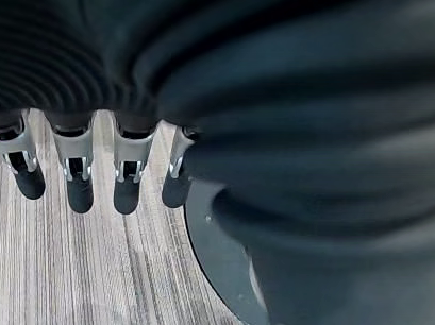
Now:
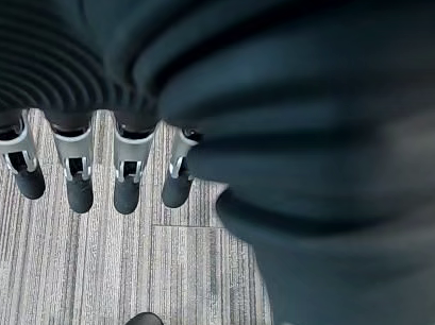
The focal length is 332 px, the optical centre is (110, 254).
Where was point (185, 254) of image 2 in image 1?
out of view
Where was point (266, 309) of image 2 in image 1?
out of view
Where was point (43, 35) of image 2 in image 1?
on the gripper
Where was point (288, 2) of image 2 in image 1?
on the gripper
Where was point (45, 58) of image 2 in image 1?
on the gripper
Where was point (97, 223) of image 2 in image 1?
out of view
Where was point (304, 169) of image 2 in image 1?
on the gripper
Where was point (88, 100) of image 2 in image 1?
on the gripper
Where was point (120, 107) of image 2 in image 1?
on the gripper
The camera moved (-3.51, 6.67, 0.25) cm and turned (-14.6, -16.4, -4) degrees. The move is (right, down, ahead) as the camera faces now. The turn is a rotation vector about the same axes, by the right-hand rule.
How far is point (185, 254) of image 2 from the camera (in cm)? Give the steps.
Match in image 1: out of view, so can't triangulate
Depth by eye ≈ 60.9 cm
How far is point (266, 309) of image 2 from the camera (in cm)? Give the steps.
Match in image 1: out of view, so can't triangulate
Depth by eye ≈ 58.0 cm
